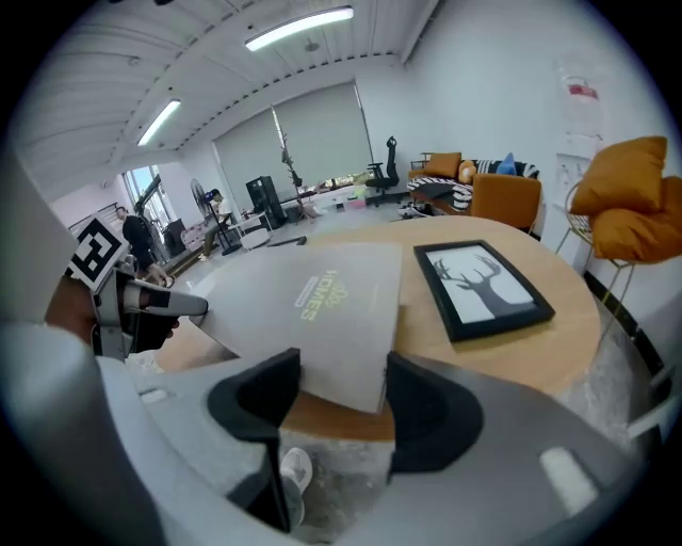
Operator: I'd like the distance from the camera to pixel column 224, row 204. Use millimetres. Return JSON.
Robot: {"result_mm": 2562}
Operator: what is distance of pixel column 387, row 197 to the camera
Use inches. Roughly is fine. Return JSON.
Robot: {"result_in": 118}
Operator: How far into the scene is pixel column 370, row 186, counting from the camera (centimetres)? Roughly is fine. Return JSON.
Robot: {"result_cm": 264}
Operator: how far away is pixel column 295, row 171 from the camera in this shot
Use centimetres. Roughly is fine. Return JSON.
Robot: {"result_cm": 300}
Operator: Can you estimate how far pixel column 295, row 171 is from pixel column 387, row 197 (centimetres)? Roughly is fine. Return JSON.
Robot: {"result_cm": 203}
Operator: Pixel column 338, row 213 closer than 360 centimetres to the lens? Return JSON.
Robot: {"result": true}
